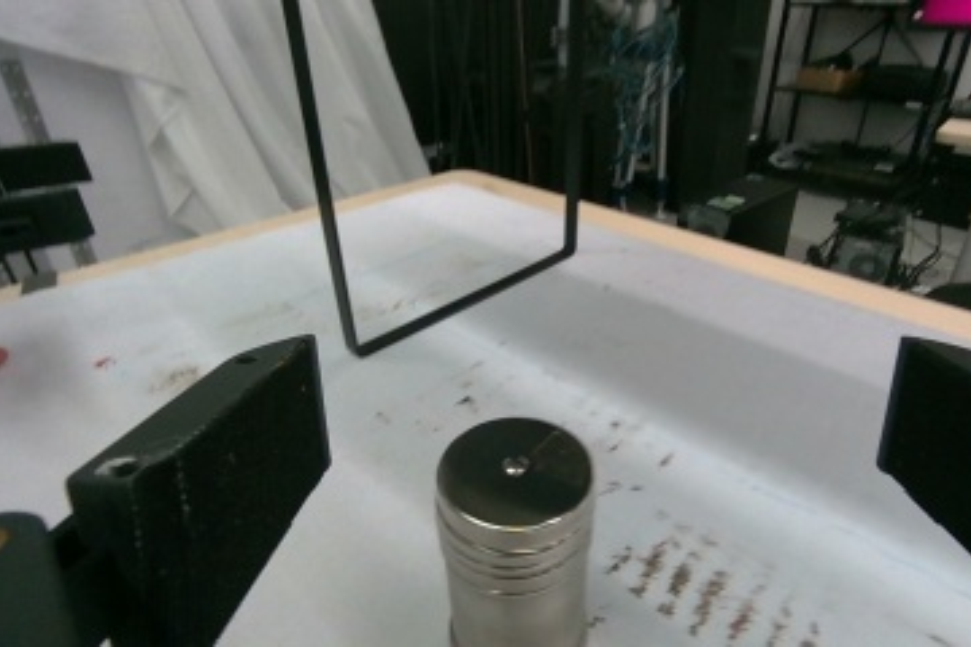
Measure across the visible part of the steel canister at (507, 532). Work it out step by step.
Real size ~ 3.7 cm
Edges: (440, 532), (592, 532)
Apparent size = 592 - 440 = 152 px
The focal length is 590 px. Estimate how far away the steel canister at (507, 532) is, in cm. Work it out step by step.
Depth = focal length * real size / apparent size = 590 * 3.7 / 152 = 14.4 cm
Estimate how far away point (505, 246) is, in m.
0.473
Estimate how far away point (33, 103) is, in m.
1.325
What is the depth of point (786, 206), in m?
1.740
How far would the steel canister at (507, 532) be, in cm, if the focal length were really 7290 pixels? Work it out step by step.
Depth = focal length * real size / apparent size = 7290 * 3.7 / 152 = 177.5 cm
